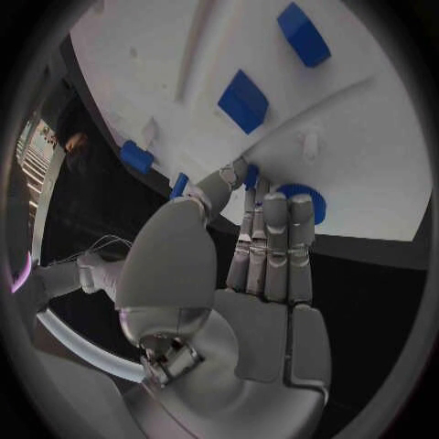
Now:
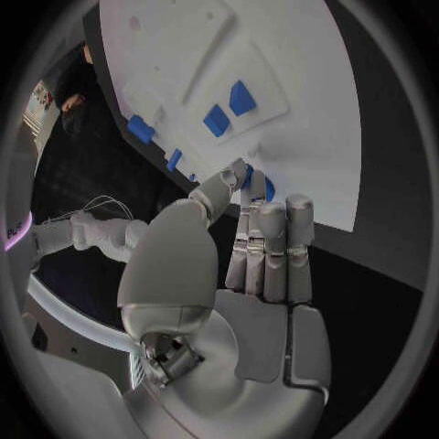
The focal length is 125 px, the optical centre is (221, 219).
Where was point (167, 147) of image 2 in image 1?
[170, 174]
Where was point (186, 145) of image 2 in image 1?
[192, 166]
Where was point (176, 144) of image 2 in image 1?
[180, 166]
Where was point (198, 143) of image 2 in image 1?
[208, 159]
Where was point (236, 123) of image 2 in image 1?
[280, 104]
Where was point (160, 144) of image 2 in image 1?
[162, 171]
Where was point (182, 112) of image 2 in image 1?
[181, 116]
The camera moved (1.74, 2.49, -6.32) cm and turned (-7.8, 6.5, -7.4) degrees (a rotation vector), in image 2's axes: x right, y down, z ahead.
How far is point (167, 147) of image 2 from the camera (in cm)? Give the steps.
Match in image 1: (170, 174)
Lens distortion: too large to triangulate
Estimated depth ~ 28.0 cm
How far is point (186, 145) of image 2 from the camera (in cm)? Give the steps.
Match in image 1: (192, 166)
Lens distortion: too large to triangulate
Estimated depth ~ 21.1 cm
